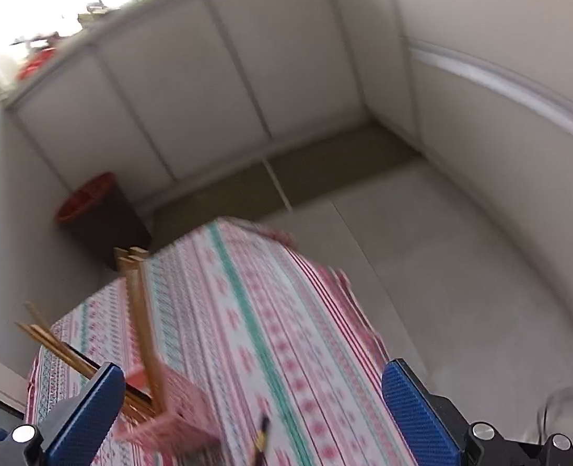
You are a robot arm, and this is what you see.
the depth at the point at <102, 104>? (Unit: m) 0.926 m.
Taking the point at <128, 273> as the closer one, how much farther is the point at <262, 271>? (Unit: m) by 0.230 m
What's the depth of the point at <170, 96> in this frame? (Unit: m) That's 0.995 m.
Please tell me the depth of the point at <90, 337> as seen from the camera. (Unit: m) The point at <90, 337> sits about 0.483 m away.
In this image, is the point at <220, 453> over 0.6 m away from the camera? No
